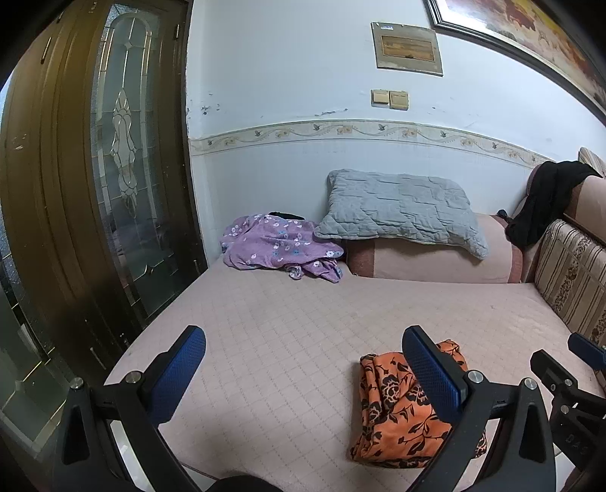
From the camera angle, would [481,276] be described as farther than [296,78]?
No

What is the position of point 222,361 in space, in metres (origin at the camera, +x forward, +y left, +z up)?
(0.470, 0.181, -0.232)

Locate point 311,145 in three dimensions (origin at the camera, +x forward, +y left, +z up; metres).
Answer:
(1.011, -0.042, 0.542)

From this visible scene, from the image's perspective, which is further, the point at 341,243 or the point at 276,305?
the point at 341,243

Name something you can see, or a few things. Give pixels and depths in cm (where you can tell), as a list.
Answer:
- crumpled purple flowered garment [276,246]: 85.7 cm
- wooden glass door [95,189]

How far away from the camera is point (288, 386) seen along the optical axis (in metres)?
0.416

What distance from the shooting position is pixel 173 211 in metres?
1.055

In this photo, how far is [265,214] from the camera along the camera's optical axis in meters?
1.116

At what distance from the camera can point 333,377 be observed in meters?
0.434

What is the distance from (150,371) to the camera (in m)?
0.068

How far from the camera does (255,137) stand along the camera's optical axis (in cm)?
105.5

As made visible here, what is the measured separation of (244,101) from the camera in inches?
38.61

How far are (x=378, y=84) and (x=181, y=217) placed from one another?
1.200m

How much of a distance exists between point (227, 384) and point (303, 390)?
158mm

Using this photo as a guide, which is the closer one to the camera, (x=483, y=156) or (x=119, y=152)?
(x=119, y=152)

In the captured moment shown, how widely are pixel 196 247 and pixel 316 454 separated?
1234 millimetres

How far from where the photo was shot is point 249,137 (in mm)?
1060

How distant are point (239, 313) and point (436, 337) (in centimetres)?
54.9
